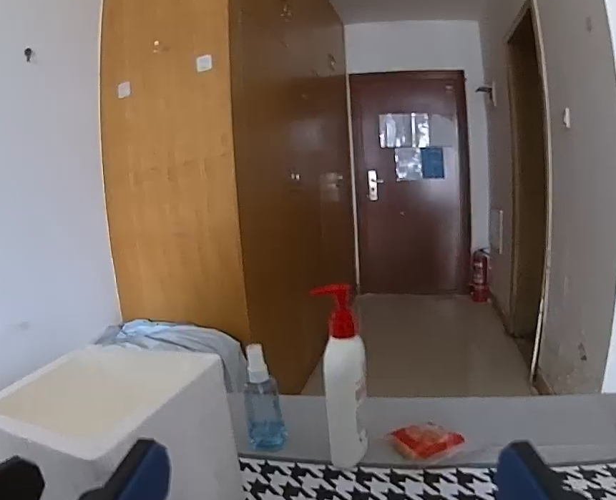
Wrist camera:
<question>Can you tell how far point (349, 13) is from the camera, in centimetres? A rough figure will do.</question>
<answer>Maybe 339 centimetres.</answer>
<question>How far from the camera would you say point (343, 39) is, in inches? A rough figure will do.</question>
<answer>144 inches from the camera.</answer>
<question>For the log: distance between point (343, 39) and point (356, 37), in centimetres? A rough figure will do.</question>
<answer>Roughly 12 centimetres.</answer>
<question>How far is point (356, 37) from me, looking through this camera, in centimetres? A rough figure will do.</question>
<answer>The depth is 366 centimetres.</answer>
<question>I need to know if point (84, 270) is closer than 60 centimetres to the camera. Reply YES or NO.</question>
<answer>NO.</answer>
